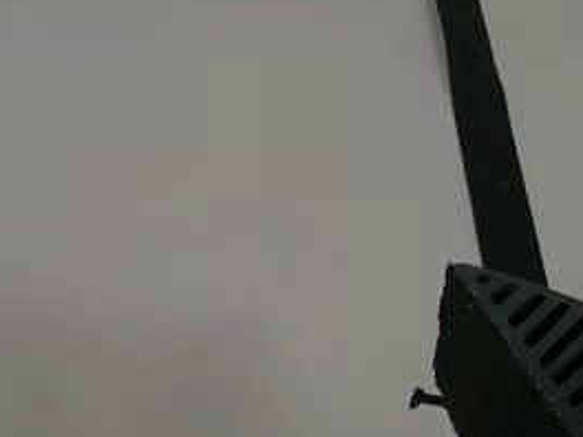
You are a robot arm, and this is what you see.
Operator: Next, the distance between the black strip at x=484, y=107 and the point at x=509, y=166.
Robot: Roughly 3.9 cm
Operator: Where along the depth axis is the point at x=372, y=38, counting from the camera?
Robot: Roughly 44.7 cm
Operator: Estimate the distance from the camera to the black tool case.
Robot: Not in view
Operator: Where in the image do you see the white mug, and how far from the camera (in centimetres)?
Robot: Can't see any white mug
